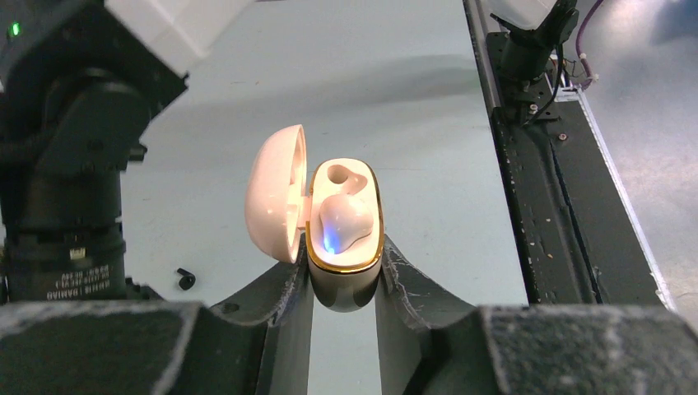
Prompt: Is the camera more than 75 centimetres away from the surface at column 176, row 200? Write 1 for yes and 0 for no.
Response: 0

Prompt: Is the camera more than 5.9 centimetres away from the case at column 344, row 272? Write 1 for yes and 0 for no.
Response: 1

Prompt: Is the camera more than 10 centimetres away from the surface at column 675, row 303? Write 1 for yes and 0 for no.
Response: 1

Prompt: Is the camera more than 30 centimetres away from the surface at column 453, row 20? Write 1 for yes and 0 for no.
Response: 1

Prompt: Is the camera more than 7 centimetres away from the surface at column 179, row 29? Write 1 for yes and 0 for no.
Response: 1

